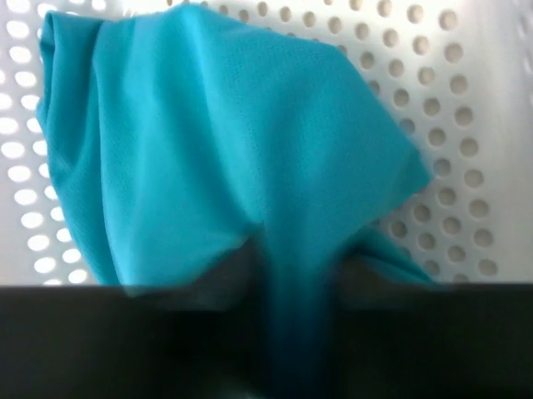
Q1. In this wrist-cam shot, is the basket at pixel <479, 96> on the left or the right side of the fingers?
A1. Right

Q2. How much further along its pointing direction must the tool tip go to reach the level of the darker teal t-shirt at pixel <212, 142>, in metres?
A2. 0.020m

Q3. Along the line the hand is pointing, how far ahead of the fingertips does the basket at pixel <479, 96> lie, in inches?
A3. 0.8in

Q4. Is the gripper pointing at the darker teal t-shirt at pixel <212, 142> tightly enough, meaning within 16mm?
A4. No

